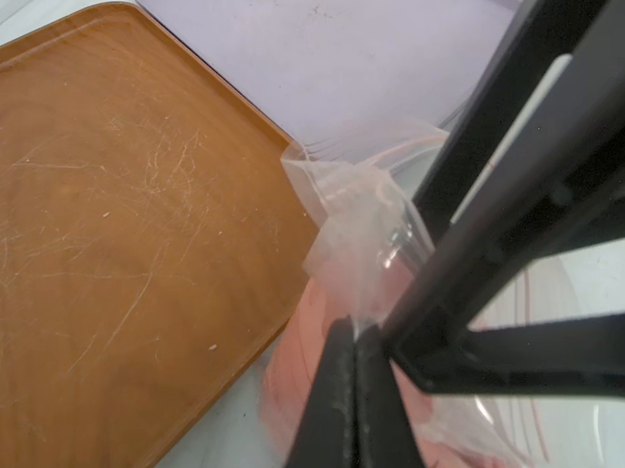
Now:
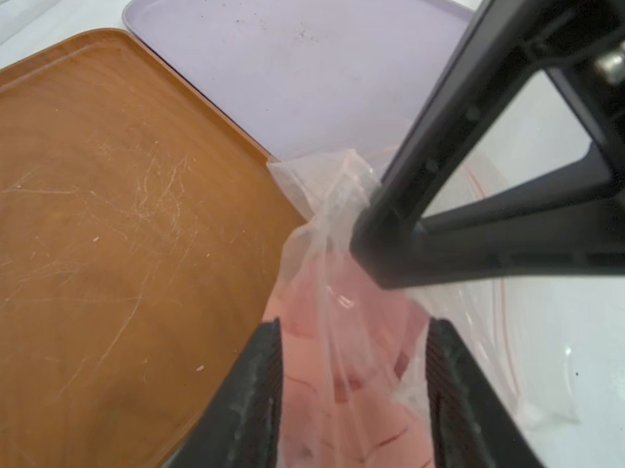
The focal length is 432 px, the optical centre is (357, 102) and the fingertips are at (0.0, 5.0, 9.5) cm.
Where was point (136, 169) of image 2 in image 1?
[146, 144]
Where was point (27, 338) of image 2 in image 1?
[37, 313]
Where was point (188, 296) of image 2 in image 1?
[200, 274]
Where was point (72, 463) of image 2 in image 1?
[83, 440]
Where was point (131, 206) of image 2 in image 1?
[141, 182]
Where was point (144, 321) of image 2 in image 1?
[155, 298]
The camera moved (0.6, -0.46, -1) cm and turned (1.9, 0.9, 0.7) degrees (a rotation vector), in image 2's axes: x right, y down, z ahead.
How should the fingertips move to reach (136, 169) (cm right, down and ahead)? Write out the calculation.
In image 1: (146, 144)
Lens distortion: small
With the camera's turn undone = (146, 144) rotated by (-1.9, -0.9, -0.7) degrees = (137, 162)
Disparity in y = 162 − 169 = -7 px, too small to triangulate
Depth by eye ≈ 28.3 cm
Right of the camera ≈ -14.5 cm
Down from the camera ≈ 4.1 cm
Offset = (right, down, depth) − fingertips = (-14.5, 4.1, 28.3) − (0.0, 5.0, 9.5) = (-14.5, -0.9, 18.8) cm
Would closing now pinch that exact spot? no
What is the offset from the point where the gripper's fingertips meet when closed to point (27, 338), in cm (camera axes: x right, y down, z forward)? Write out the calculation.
In image 1: (37, 313)
Lens distortion: small
With the camera's turn undone = (37, 313) rotated by (-1.9, -0.9, -0.7) degrees = (23, 338)
Disparity in x = 23 − 27 = -4 px, too small to triangulate
Depth by eye ≈ 21.2 cm
Right of the camera ≈ -16.2 cm
Down from the camera ≈ 10.9 cm
Offset = (right, down, depth) − fingertips = (-16.2, 10.9, 21.2) − (0.0, 5.0, 9.5) = (-16.2, 5.9, 11.7) cm
Would closing now pinch that exact spot? no
